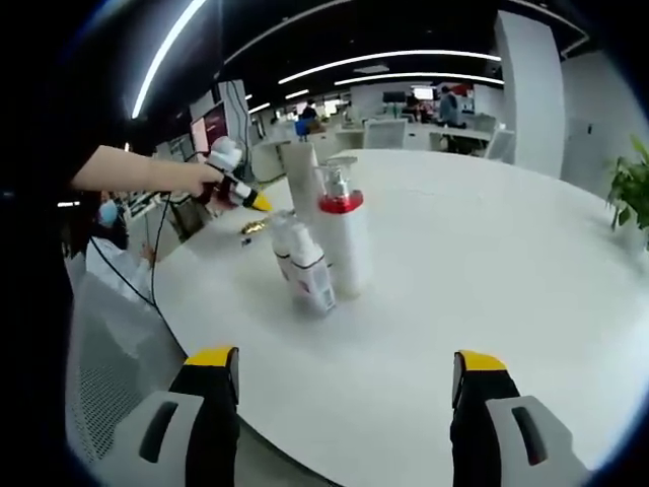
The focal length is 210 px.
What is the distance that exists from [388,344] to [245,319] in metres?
0.19

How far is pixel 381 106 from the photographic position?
441.6 centimetres

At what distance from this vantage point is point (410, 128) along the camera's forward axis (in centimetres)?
204.9

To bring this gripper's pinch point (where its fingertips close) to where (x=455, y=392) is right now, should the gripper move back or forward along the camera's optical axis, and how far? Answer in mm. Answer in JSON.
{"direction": "back", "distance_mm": 57}

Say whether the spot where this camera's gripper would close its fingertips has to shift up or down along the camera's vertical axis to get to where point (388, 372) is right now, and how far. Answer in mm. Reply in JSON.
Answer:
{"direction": "down", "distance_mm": 63}

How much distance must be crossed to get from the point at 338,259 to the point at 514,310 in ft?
0.79

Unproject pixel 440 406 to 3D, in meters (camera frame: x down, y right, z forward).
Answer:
(0.141, 0.094, 0.141)

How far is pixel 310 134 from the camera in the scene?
269.5cm

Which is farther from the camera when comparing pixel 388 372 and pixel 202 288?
pixel 202 288

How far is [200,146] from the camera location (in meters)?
0.70

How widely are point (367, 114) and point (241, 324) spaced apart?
5742 mm

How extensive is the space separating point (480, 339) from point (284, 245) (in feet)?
0.79

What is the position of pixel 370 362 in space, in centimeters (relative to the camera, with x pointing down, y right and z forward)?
(11.2, 3.4, 19.5)

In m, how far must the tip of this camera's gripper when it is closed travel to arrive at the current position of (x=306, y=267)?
0.10

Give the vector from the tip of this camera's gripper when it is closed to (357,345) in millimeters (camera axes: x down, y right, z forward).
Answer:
(45, 10, 86)

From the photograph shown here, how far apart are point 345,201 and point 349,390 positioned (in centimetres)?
18.2

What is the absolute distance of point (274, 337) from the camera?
9.28 inches

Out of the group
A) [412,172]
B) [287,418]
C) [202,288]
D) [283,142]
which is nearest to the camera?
[287,418]

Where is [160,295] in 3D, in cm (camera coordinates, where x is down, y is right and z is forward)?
(9.3, -37.7, 33.3)

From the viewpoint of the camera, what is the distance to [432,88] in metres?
3.46

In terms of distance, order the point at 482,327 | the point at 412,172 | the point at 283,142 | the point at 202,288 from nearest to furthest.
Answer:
the point at 482,327
the point at 202,288
the point at 412,172
the point at 283,142

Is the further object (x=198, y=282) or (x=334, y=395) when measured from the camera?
(x=198, y=282)

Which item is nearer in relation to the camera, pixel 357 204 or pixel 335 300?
pixel 357 204

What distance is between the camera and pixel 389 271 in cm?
29.9

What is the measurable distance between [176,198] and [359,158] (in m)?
0.76

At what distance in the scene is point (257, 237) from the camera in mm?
444

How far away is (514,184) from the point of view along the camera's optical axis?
51.8cm
